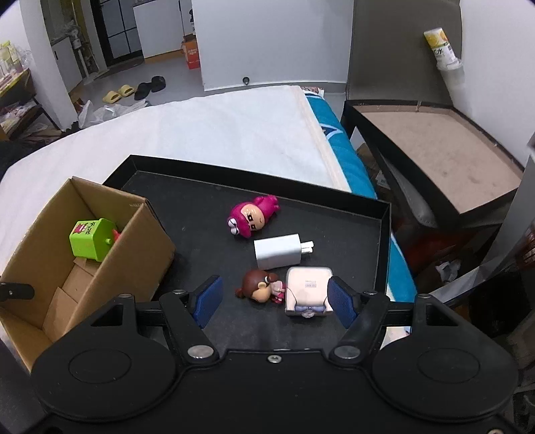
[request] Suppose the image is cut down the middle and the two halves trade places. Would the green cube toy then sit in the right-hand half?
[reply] yes
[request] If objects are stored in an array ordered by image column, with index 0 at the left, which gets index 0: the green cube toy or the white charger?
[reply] the green cube toy
